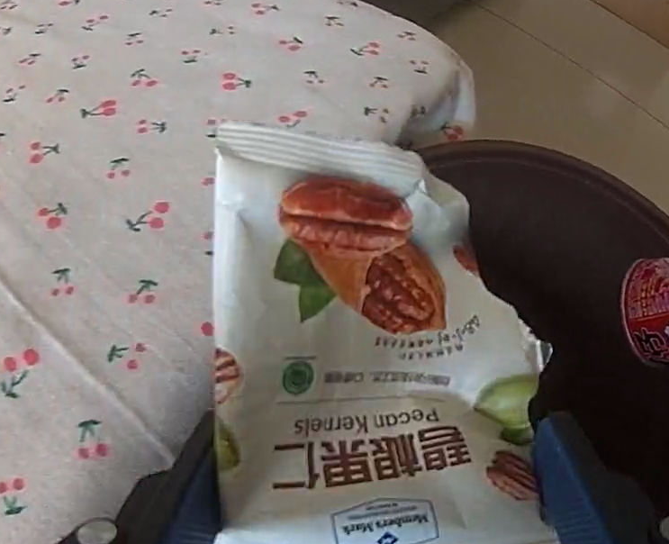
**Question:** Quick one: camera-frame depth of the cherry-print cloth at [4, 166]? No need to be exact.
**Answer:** 21 centimeters

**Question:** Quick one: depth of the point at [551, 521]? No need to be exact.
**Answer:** 10 centimeters

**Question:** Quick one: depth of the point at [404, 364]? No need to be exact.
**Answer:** 12 centimeters

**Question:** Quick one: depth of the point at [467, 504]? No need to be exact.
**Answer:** 10 centimeters

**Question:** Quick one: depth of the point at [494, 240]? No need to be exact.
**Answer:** 35 centimeters

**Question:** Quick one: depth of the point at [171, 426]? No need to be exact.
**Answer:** 17 centimeters

